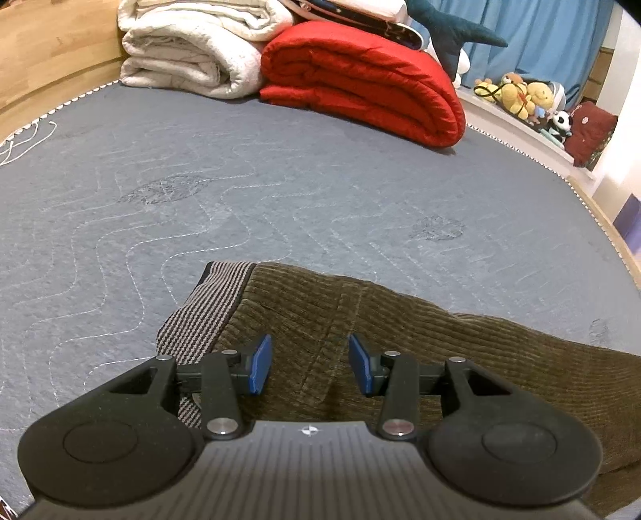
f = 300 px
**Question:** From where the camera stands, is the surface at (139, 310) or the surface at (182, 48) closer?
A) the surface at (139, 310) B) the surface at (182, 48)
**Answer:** A) the surface at (139, 310)

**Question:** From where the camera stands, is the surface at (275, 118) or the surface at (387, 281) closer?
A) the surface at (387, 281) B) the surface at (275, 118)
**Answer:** A) the surface at (387, 281)

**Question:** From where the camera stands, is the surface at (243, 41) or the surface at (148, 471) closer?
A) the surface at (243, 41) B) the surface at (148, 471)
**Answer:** B) the surface at (148, 471)

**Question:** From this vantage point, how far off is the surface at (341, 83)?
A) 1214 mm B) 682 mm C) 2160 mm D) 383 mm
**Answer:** B) 682 mm

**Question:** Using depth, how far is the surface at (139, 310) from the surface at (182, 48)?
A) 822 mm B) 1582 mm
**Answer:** A) 822 mm

